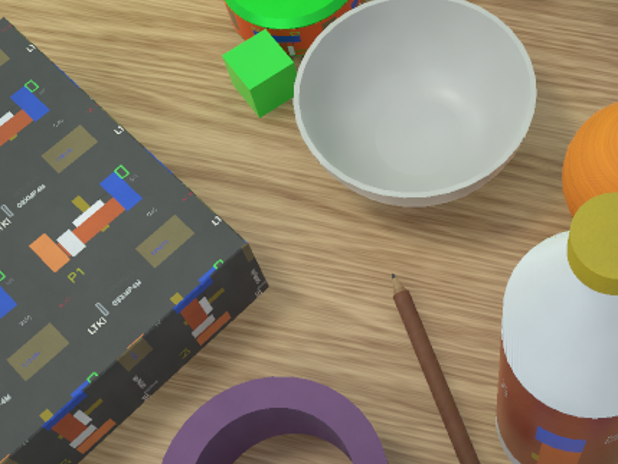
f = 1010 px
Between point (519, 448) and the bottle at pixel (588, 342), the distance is 139 millimeters.
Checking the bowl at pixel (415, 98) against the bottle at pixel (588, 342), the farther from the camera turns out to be the bowl.
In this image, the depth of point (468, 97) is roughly 580 millimeters.
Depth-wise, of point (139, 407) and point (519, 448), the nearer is point (519, 448).
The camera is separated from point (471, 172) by 556 millimeters.
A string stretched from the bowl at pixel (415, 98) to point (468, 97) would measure 32 millimeters.
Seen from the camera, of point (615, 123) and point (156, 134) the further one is point (156, 134).
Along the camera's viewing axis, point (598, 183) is 482 millimeters out.
